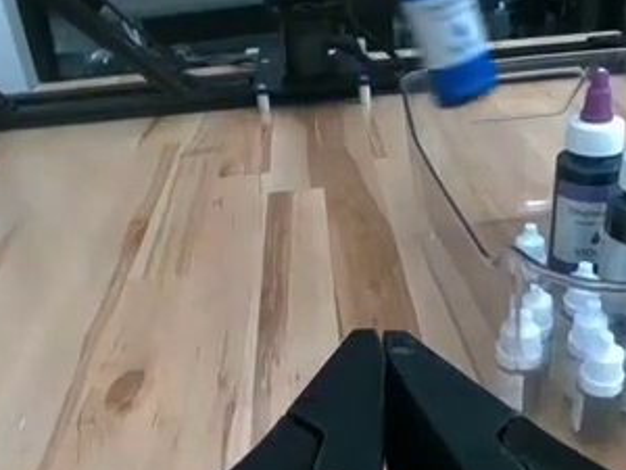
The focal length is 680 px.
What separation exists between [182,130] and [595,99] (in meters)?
0.464

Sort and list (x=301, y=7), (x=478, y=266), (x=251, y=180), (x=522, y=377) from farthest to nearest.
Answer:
(x=301, y=7), (x=251, y=180), (x=478, y=266), (x=522, y=377)

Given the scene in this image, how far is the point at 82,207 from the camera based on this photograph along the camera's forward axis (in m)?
0.542

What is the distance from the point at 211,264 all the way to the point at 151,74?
37.8 cm

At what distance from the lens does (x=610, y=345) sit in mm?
268

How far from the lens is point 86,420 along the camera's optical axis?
1.064 ft

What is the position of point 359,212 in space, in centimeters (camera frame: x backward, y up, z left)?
(-49.4, 1.7, -3.4)

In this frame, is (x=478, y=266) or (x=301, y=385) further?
(x=478, y=266)

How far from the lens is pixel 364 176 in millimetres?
547

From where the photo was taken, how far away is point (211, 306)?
40.2cm

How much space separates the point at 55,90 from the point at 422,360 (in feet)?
2.674

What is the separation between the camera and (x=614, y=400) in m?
0.278

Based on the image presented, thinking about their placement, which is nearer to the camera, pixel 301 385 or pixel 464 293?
pixel 301 385

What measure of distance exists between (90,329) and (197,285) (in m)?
0.068

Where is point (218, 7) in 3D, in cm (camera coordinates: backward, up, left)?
(-103.8, 34.7, 14.5)

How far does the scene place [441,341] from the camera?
0.353 meters

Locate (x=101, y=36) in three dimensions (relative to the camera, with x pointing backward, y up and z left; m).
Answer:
(-0.726, 0.211, 0.226)

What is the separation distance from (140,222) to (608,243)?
0.332m

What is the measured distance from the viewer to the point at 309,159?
0.589 m

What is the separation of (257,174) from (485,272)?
23.4 centimetres

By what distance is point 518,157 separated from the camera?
0.553 m

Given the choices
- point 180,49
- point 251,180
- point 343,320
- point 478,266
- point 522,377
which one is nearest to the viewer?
point 522,377

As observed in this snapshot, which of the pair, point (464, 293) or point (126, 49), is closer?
point (464, 293)
